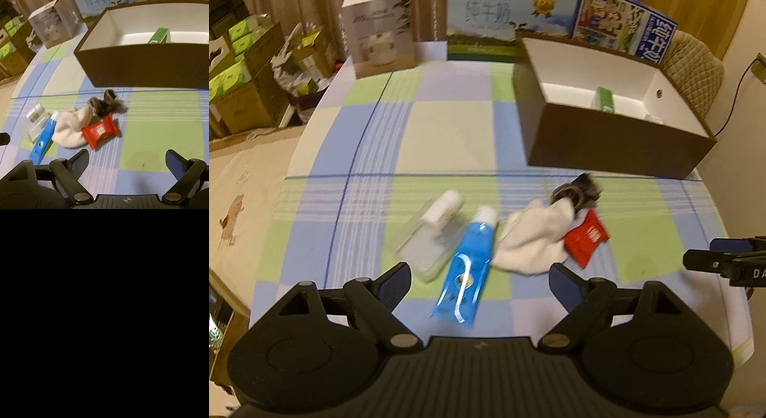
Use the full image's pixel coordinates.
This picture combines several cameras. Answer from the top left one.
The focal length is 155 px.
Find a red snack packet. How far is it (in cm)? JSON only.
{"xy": [100, 130], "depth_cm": 27.9}
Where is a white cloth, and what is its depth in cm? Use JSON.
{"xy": [70, 129], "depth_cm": 29.2}
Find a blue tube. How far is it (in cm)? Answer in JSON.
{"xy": [44, 137], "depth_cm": 31.8}
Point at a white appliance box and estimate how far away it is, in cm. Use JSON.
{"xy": [53, 22], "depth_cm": 47.9}
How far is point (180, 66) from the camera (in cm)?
26.2
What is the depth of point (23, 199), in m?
0.047
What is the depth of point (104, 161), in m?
0.272
